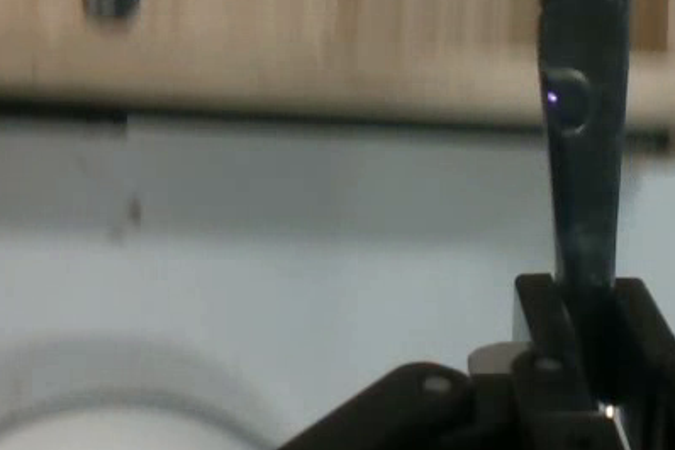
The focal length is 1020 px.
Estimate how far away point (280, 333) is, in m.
0.40
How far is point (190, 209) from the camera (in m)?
0.40
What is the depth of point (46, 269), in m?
0.40
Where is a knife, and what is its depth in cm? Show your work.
Pixel: (587, 51)
Edges: (540, 15), (628, 17)
Span in the image = sqrt((628 - 540)**2 + (17 - 15)**2) = 88 px
Physical span ~ 1.4 cm
Depth = focal length * physical span / span in the image = 1020 * 1.4 / 88 = 16.2 cm
